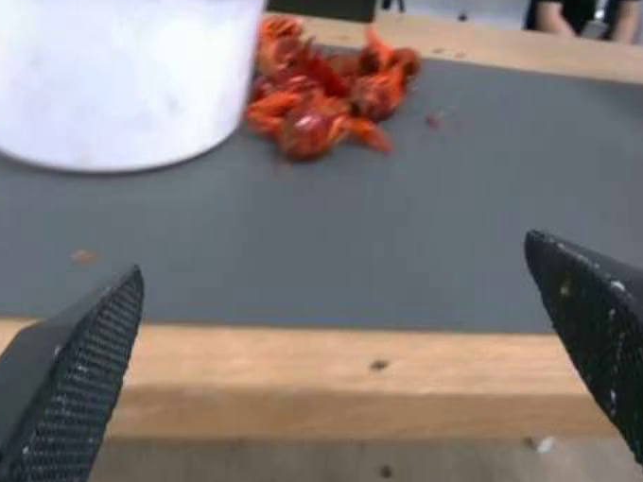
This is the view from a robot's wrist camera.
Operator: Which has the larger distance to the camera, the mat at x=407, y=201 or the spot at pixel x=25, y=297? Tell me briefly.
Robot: The mat at x=407, y=201 is more distant.
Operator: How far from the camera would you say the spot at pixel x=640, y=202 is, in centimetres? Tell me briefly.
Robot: Somewhere near 35.0 centimetres.
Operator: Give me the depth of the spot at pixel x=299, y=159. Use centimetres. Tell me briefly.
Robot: Somewhere near 31.3 centimetres.
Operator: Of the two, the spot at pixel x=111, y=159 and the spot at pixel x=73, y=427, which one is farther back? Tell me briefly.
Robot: The spot at pixel x=111, y=159, by depth.
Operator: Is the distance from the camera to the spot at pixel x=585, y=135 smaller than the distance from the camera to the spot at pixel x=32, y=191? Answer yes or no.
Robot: No.
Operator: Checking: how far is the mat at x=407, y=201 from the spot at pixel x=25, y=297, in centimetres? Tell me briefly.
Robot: About 21.3 centimetres apart.
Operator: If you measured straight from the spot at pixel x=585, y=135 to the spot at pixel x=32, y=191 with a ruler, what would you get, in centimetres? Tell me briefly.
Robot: It comes to 45.7 centimetres.
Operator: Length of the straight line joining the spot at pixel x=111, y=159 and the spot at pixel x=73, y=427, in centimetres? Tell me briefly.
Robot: I'd say 19.8 centimetres.
